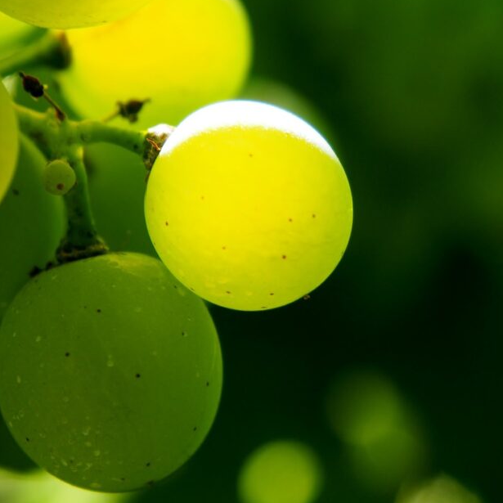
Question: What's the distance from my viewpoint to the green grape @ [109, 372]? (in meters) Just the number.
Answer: 0.095

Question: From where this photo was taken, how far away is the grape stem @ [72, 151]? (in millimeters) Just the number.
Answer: 98

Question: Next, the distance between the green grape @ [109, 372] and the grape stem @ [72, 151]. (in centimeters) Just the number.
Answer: 1.6

